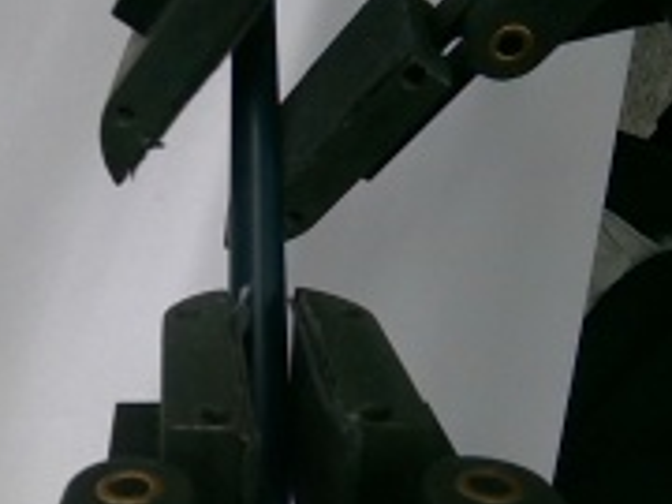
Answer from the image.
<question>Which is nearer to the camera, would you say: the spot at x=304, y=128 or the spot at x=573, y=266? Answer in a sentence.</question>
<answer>The nearer one is the spot at x=304, y=128.</answer>
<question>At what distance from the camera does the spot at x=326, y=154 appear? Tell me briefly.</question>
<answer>Depth: 4.3in.</answer>
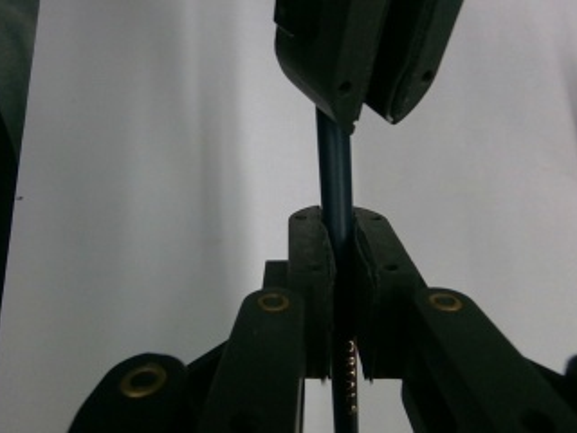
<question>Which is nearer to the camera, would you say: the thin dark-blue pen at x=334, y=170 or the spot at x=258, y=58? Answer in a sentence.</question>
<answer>The nearer one is the thin dark-blue pen at x=334, y=170.</answer>
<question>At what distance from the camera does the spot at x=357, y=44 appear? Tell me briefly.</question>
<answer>Depth: 2.8in.</answer>
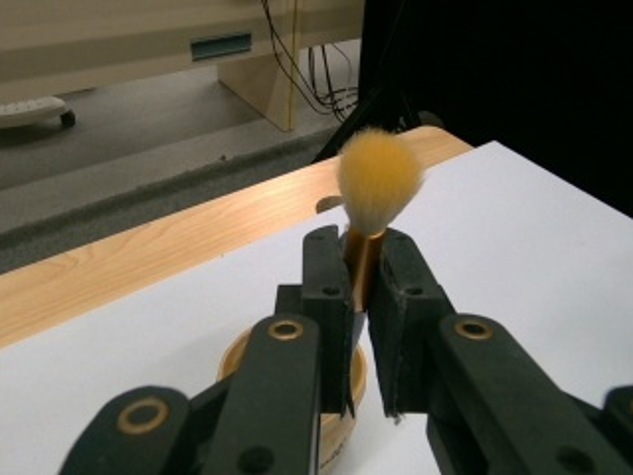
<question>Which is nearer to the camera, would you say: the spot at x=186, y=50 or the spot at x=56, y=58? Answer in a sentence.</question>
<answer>The nearer one is the spot at x=56, y=58.</answer>
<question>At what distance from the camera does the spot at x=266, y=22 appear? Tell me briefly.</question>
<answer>Depth: 55.1in.</answer>
